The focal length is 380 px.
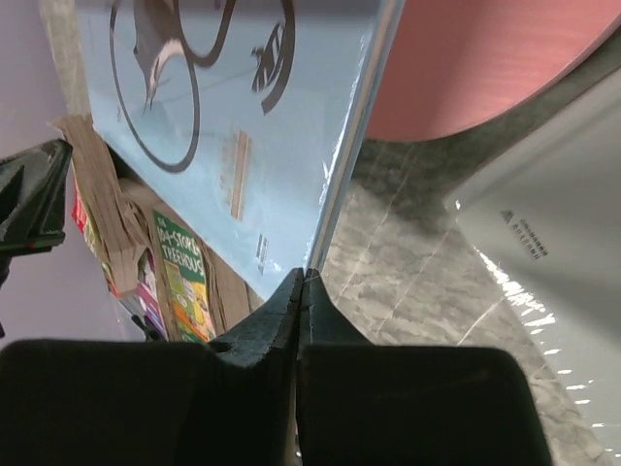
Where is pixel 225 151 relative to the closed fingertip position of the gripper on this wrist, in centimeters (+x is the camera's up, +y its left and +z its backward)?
(5.2, 3.4, -1.4)

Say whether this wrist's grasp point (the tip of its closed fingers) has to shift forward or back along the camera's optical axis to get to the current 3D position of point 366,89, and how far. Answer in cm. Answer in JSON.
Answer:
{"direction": "back", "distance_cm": 4.1}

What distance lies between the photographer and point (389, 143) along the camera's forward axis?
0.199 meters

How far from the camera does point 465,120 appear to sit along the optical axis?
14.0 cm

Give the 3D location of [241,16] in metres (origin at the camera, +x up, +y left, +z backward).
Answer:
(0.074, 0.027, -0.131)

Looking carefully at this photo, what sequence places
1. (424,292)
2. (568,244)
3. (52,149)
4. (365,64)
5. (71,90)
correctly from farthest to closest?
1. (71,90)
2. (52,149)
3. (424,292)
4. (568,244)
5. (365,64)

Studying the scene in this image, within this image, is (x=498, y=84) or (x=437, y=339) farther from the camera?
(x=437, y=339)

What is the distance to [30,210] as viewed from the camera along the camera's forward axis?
0.286 meters

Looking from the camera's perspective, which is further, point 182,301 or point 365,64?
point 182,301

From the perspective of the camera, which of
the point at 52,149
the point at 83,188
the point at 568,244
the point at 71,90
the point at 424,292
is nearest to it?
the point at 568,244

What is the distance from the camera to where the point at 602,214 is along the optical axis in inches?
4.71

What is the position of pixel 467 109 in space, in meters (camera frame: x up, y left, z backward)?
(0.045, -0.055, -0.139)

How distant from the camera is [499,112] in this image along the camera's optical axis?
13.2 centimetres

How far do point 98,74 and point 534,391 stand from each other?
11.97 inches

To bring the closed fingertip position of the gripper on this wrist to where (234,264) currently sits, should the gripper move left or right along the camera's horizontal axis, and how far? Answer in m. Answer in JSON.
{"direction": "left", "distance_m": 0.036}

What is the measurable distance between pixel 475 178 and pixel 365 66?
6.9 cm

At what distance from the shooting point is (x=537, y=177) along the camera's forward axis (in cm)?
13.1

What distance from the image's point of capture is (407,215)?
207mm

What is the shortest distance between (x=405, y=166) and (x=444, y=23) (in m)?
0.075

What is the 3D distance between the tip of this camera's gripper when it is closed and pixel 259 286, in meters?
0.039

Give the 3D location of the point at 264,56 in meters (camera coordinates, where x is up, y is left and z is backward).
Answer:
(0.059, 0.018, -0.129)

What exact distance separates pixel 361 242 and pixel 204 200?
0.323 feet

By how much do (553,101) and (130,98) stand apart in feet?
0.682

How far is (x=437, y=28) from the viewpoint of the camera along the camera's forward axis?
0.137 metres

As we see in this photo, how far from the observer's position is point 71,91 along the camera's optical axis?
1.778ft

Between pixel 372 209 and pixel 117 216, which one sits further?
pixel 117 216

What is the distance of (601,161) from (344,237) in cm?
14.9
